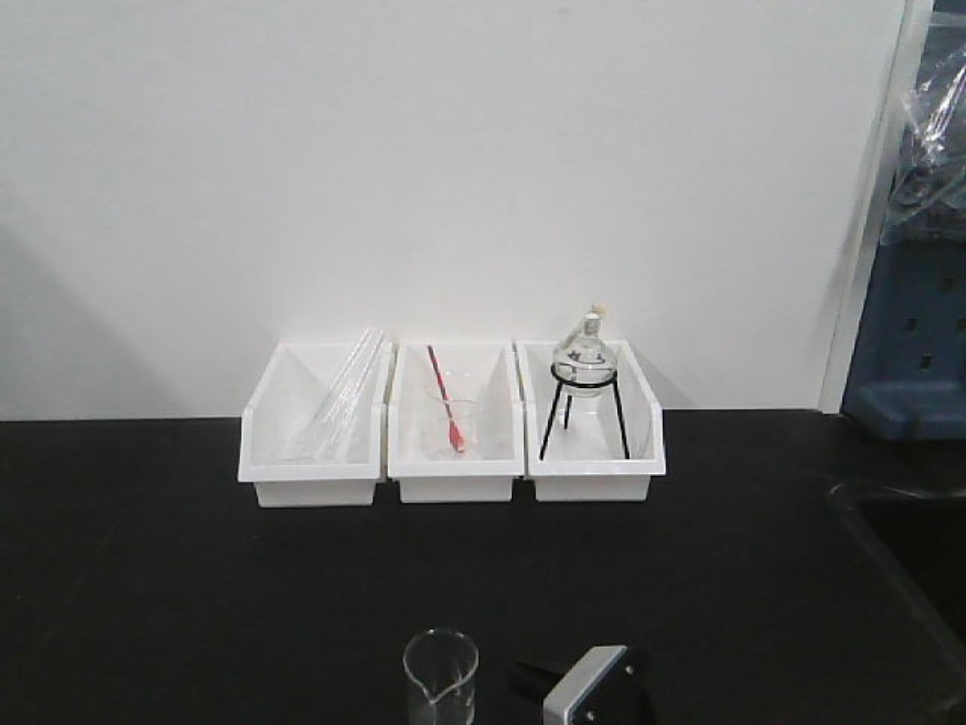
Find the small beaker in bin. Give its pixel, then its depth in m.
(468, 420), 0.994 m
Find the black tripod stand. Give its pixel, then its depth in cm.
(560, 385), 101.7 cm
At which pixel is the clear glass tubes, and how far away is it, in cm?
(316, 438), 97.5 cm
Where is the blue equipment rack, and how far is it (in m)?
(906, 379), 1.026 m
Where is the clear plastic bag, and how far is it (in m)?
(927, 192), 0.861 m
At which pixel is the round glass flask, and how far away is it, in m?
(584, 364), 0.926 m
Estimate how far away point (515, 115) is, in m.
0.90
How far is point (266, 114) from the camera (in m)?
0.89
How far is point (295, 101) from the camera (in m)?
0.89
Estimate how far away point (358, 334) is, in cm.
100.7
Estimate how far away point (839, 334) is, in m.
1.02
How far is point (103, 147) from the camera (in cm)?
89.8
